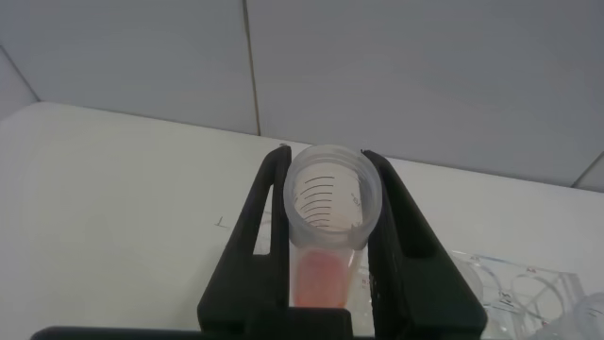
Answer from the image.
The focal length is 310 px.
1. How far from the camera would you say pixel [400, 46] is in inches? Roughly is fine. Format: JSON
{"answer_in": 12}
2. How far from the camera would you say pixel [116, 221] is in inches? Roughly is fine. Format: JSON
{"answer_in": 13}
3. How far from the camera would you say pixel [467, 65] is in inches? Roughly is fine. Format: JSON
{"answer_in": 12}
